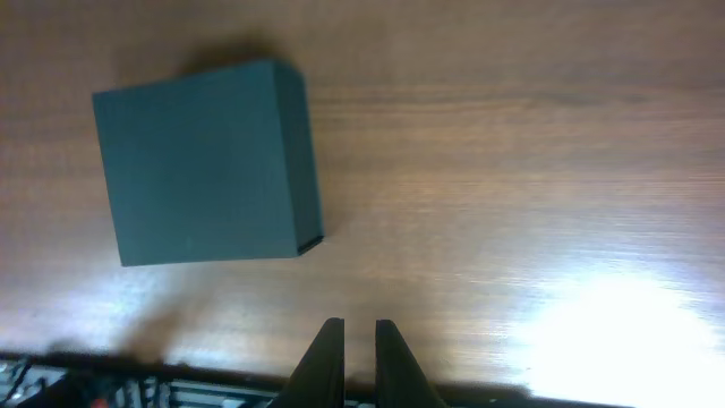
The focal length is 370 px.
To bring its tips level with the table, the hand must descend 31.3 cm.
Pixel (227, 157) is 8.5 cm above the table.
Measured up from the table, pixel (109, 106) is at 8.4 cm.
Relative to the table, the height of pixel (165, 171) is 8.5 cm.
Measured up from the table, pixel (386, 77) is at 0.0 cm.
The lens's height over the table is 40.1 cm.
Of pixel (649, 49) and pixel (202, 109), pixel (202, 109) is higher.
